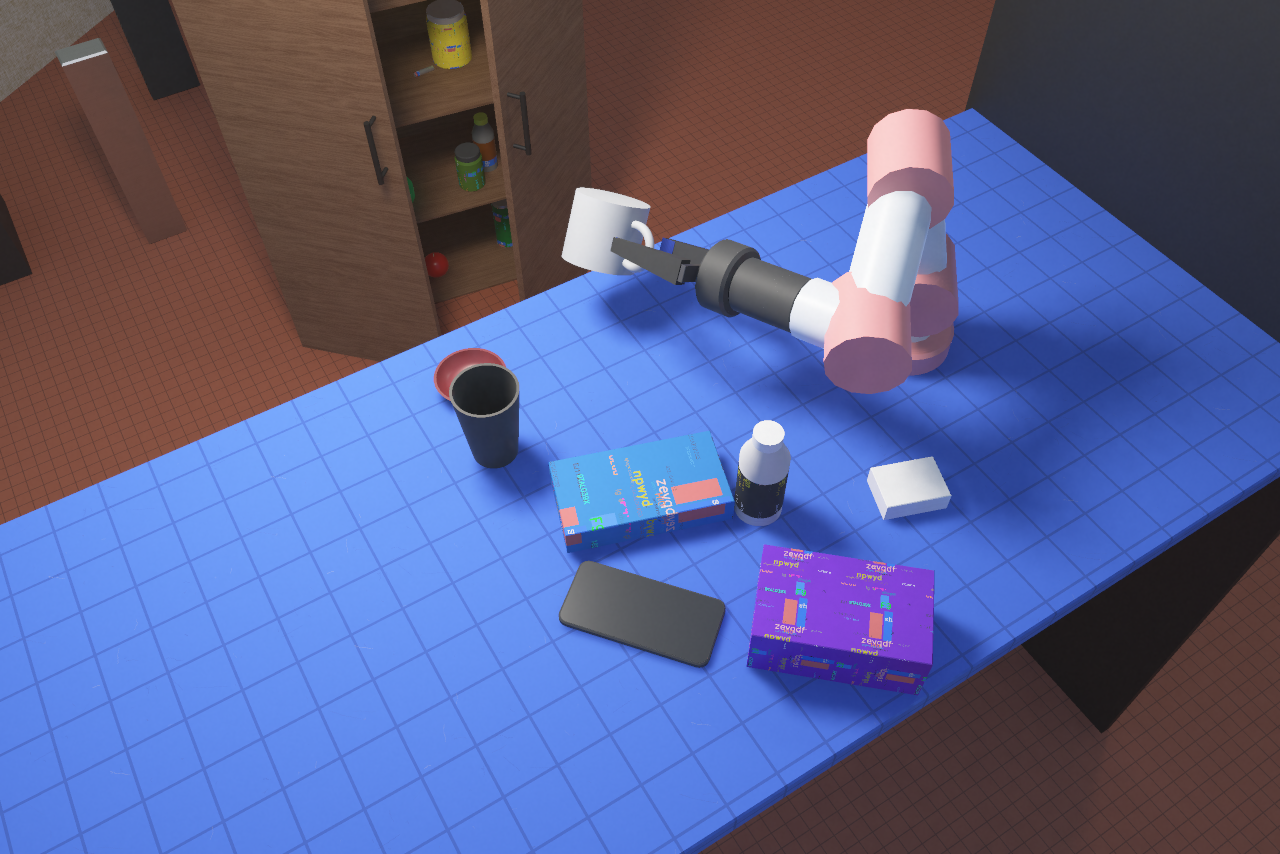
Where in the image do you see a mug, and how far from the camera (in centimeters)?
(601, 228), 118.9 centimeters

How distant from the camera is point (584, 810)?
3.103 feet

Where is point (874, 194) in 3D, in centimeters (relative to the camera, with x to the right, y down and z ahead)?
(22.8, -22.7, 105.4)

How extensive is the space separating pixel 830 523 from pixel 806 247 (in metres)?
0.414

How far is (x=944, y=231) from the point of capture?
112.4cm

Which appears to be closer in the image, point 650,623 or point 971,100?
point 650,623

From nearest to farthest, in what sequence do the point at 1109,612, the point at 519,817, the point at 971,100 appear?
the point at 519,817
the point at 971,100
the point at 1109,612

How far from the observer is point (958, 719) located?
195.3 centimetres

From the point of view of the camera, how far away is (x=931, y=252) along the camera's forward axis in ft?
3.696

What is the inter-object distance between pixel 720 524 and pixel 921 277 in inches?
13.27

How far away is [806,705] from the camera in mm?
1003

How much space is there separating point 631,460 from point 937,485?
12.55 inches

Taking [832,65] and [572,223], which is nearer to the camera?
[572,223]

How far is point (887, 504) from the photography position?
110.8 cm

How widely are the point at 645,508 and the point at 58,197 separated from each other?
2408 millimetres

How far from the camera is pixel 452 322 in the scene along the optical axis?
2551 mm

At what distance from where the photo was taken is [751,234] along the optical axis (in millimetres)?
1391

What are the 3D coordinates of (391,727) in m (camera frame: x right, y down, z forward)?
(-0.228, 0.276, 0.992)
